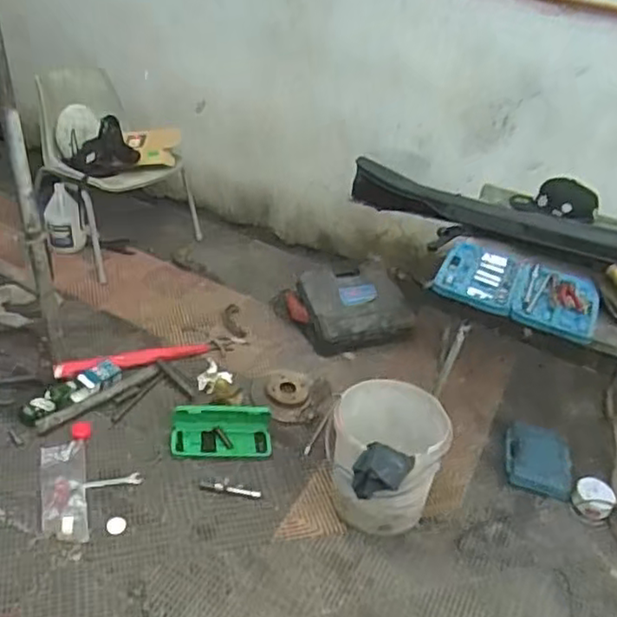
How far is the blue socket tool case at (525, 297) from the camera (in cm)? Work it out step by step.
Endpoints: (440, 264), (598, 318)
Actual size ≈ 42.6 cm
Size in pixels = sqrt((598 - 440)^2 + (318 - 264)^2) = 167 px
Focal length ≈ 660 px
Depth = focal length * actual size / size in pixels = 660 * 42.6 / 167 = 168.4 cm
